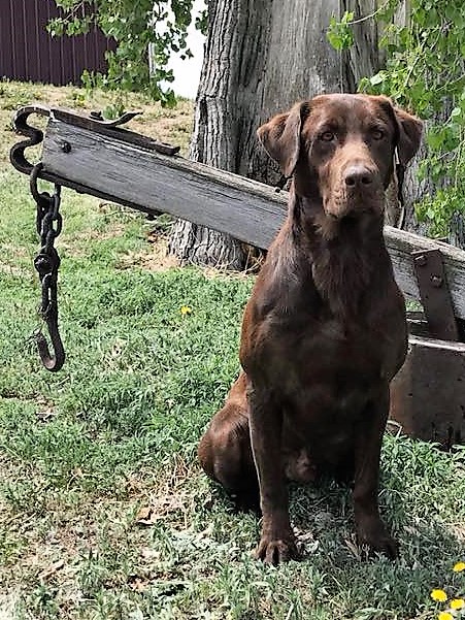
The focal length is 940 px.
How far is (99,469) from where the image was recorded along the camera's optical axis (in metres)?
4.08

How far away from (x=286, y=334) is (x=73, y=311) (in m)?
3.40

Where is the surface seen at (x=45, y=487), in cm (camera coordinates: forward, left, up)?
(395, 78, -74)

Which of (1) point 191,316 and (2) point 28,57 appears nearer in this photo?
(1) point 191,316

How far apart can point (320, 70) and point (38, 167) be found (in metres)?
4.08

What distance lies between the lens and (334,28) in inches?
158

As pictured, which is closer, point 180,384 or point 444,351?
point 444,351

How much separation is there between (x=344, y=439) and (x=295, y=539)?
41 centimetres

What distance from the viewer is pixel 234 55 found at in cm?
762

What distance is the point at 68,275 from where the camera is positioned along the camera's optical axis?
290 inches

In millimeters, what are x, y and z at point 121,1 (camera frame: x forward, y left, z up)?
(7844, 928, 2569)

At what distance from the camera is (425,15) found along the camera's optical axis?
3711 millimetres

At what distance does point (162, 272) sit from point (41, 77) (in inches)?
332

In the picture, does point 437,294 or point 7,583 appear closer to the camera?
point 7,583

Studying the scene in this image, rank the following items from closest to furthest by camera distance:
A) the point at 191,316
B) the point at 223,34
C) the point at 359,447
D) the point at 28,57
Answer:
the point at 359,447, the point at 191,316, the point at 223,34, the point at 28,57

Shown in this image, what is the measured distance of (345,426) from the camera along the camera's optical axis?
11.3ft

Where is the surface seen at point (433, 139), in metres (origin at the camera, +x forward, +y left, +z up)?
(3.81, -0.81, 0.69)

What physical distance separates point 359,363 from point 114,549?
1148mm

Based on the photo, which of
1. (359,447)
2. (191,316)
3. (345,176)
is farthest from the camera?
(191,316)

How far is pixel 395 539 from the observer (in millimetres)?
3537

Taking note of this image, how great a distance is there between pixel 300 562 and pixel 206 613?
0.44m

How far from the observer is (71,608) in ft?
10.4

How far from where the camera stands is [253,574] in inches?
129
